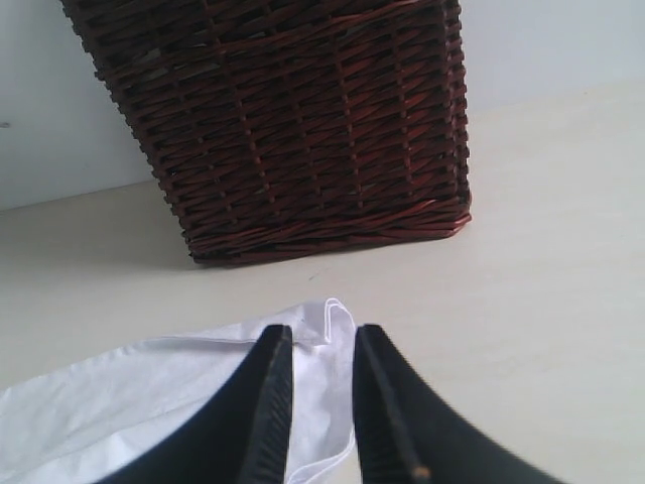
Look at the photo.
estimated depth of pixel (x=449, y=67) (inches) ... 15
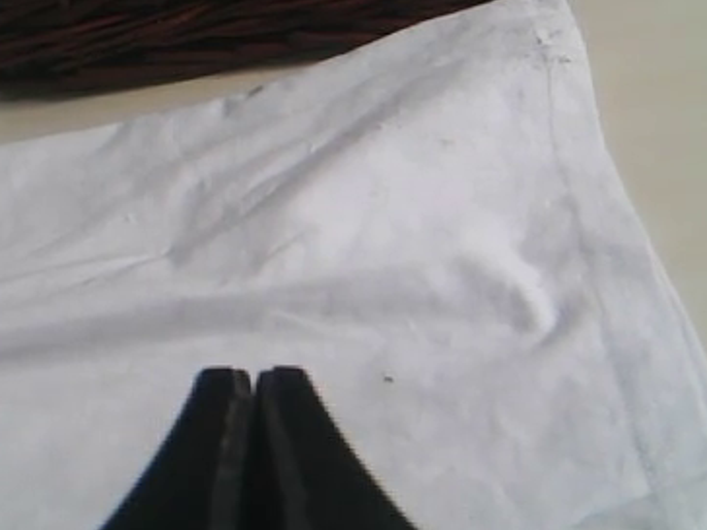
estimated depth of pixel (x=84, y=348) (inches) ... 13
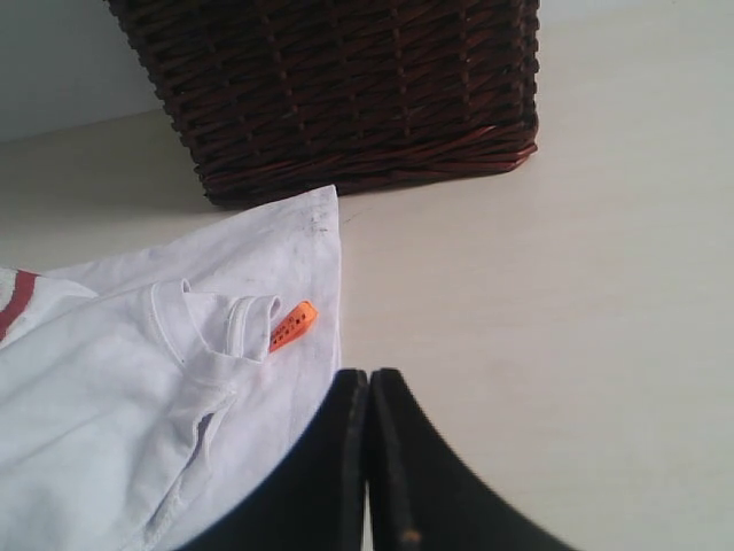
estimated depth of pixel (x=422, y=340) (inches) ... 13
